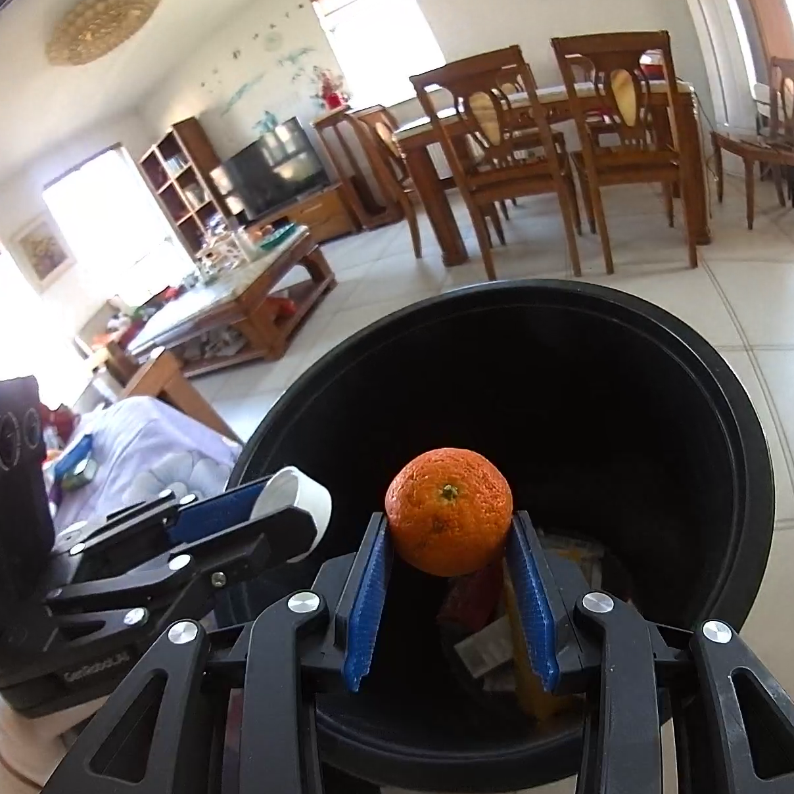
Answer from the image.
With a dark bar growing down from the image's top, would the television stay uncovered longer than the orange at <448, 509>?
no

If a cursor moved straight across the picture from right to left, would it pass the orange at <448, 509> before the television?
yes

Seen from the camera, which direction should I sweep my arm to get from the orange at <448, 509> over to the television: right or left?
left

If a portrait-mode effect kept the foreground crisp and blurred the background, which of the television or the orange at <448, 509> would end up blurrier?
the television

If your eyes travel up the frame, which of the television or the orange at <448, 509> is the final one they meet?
the television

